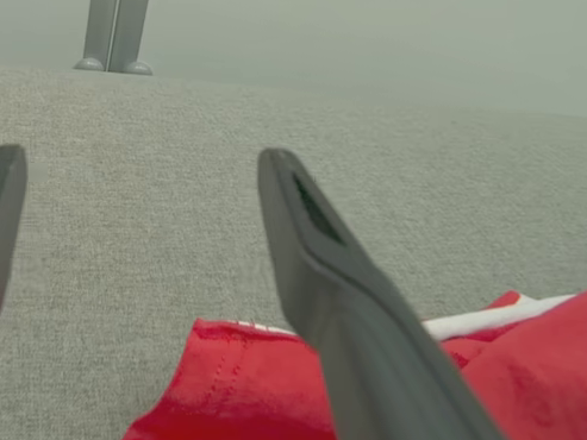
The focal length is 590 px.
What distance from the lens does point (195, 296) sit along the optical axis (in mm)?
259

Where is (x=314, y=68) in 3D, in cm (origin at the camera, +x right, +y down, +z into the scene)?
(3.1, -21.4, 84.1)

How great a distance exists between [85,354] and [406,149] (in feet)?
0.959

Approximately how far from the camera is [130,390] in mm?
214

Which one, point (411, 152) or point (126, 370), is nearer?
point (126, 370)

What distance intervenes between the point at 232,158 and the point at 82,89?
12.1 cm

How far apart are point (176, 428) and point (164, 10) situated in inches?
24.67

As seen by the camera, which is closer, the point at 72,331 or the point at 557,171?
the point at 72,331

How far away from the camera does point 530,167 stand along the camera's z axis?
0.479m

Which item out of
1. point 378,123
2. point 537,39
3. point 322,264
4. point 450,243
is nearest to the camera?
point 322,264

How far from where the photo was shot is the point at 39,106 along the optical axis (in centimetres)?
33.9

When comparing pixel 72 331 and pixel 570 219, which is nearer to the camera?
pixel 72 331

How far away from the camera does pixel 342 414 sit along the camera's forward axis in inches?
3.16

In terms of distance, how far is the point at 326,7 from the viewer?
78.7 centimetres

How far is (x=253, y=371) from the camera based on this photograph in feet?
0.618

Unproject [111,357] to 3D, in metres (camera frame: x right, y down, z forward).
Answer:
(-0.068, 0.053, 0.221)

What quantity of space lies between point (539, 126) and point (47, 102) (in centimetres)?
42.9

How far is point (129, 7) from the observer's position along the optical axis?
685mm

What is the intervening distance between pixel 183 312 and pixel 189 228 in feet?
0.174

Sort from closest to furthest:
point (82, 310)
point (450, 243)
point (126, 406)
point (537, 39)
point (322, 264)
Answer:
point (322, 264)
point (126, 406)
point (82, 310)
point (450, 243)
point (537, 39)

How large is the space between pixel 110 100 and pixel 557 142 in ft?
1.224

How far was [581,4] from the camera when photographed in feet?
3.066

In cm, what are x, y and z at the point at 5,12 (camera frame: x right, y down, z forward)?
(-34.2, -25.1, 62.6)
